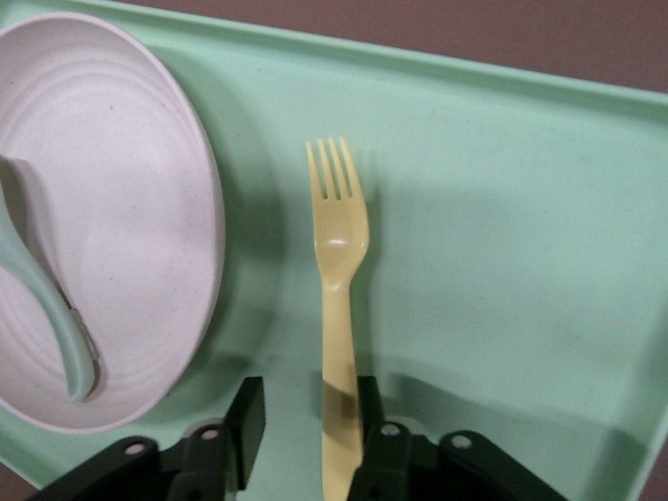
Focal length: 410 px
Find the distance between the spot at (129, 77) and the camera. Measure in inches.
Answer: I'd estimate 7.4 in.
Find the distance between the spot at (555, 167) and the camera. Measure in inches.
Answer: I'd estimate 5.5 in.
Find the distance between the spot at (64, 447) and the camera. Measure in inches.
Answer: I'd estimate 9.3 in.
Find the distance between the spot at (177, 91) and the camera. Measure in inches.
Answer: I'd estimate 6.5 in.
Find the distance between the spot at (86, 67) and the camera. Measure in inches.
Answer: I'd estimate 7.7 in.
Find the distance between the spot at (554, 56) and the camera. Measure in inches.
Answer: I'd estimate 5.6 in.
